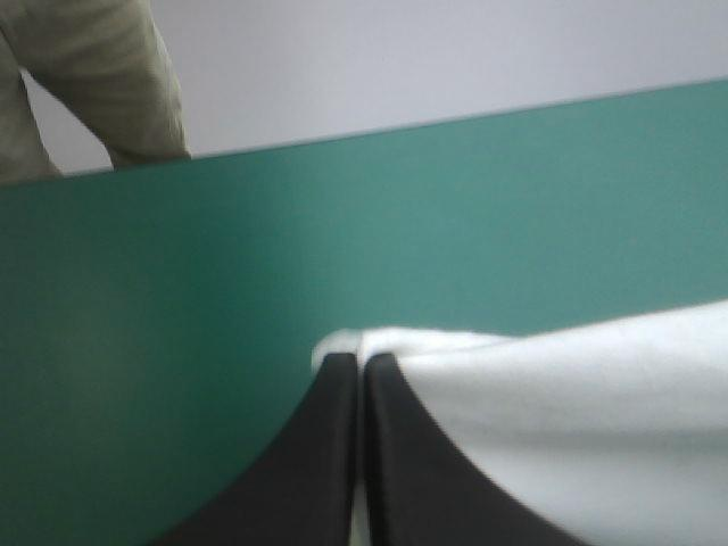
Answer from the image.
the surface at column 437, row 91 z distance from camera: 170 centimetres
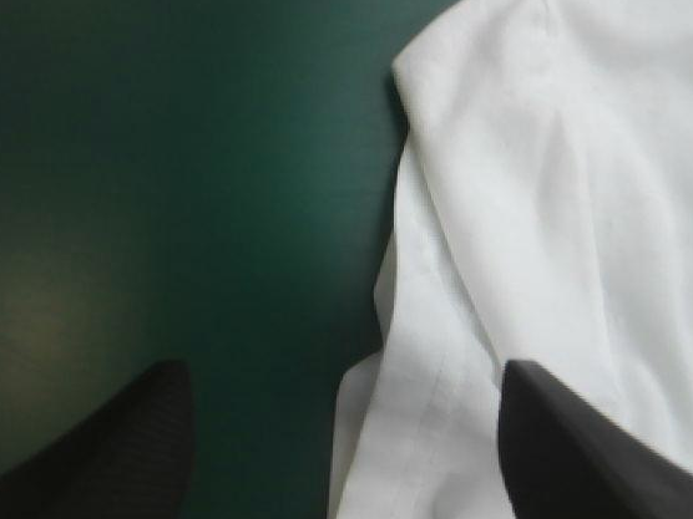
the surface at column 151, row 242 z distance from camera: 21 centimetres
